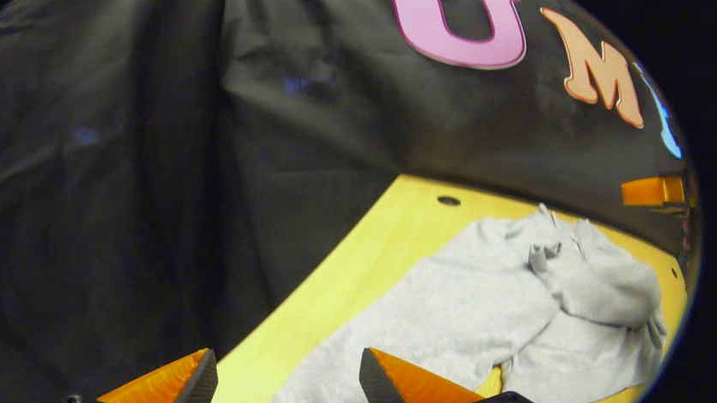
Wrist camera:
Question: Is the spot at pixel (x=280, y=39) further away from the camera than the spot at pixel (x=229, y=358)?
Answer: Yes

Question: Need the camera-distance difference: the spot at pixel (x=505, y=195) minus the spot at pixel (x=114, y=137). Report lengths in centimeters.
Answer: 38.3 centimetres

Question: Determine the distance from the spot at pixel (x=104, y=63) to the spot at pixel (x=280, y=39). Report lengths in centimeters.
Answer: 41.2 centimetres

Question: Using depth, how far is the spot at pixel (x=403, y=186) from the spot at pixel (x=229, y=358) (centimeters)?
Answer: 56.6 centimetres

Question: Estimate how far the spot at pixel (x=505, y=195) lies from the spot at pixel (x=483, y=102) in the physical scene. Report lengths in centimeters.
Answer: 26.3 centimetres

